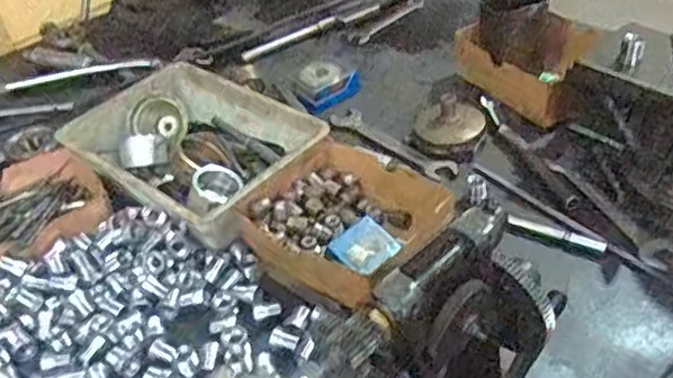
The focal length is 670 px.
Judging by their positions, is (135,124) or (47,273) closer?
(47,273)

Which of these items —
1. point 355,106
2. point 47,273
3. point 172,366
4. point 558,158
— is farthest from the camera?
point 355,106

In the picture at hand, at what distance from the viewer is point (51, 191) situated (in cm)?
69.8

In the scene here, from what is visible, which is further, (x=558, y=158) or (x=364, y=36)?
(x=364, y=36)

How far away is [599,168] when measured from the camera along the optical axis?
0.676 metres

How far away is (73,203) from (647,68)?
1.854 ft

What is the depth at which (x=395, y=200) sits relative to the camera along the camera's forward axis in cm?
64.2

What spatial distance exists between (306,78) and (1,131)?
15.08 inches

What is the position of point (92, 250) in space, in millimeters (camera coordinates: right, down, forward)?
(-225, 57, 624)

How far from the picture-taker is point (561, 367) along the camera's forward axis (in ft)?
1.663

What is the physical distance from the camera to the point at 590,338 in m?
0.527

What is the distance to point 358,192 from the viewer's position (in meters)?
0.655

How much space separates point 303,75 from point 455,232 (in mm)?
497

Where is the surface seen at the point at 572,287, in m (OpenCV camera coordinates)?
(0.198, 0.083, 0.566)

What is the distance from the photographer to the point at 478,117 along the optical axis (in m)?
0.728

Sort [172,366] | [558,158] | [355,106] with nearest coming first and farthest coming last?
[172,366], [558,158], [355,106]

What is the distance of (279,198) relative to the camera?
631mm

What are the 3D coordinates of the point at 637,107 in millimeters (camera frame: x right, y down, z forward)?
(272, -74, 608)

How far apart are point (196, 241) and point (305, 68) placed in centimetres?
30.4

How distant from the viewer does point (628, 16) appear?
2.553 m

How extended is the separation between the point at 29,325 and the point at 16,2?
1.798 m

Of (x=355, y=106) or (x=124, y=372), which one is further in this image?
(x=355, y=106)

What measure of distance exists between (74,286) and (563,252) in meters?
0.430
